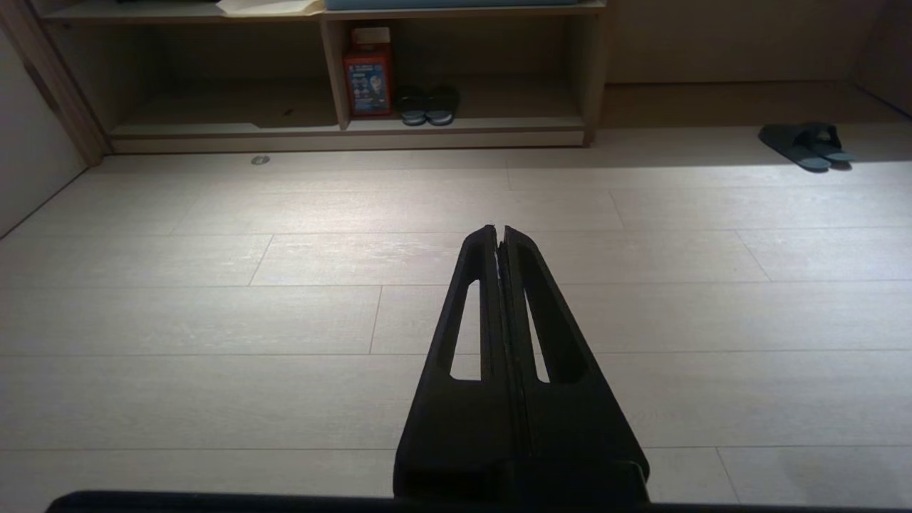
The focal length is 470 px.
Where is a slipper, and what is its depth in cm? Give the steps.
Pixel: (786, 137)
Endpoints: (769, 125), (829, 161)
Span in the image = √((829 − 769)² + (161 − 125)²) = 70 px
True span ≈ 21.9 cm
Depth = focal length × true span / span in the image = 470 × 21.9 / 70 = 147.0 cm
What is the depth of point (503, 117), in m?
1.570
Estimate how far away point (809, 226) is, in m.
1.218
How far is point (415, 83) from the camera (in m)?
1.819
